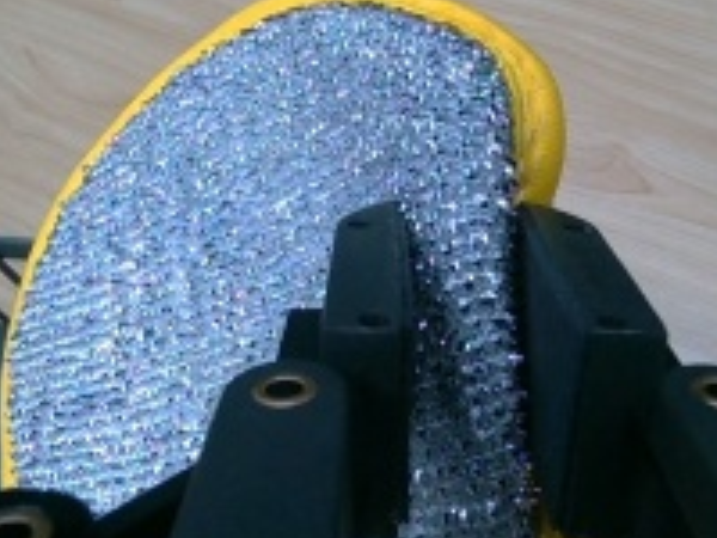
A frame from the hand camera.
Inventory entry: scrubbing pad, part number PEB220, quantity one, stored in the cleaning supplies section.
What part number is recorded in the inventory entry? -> PEB220
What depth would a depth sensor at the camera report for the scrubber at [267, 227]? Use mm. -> 107
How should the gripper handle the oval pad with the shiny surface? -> Close the jaws gently but firmly on the pad so that it does not slip or get crushed.
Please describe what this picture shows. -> A black robotic gripper is positioned around an oval, sparkling silver scrubbing pad with a yellow edge, above a light wood-grain surface.
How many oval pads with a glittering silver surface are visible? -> One pad
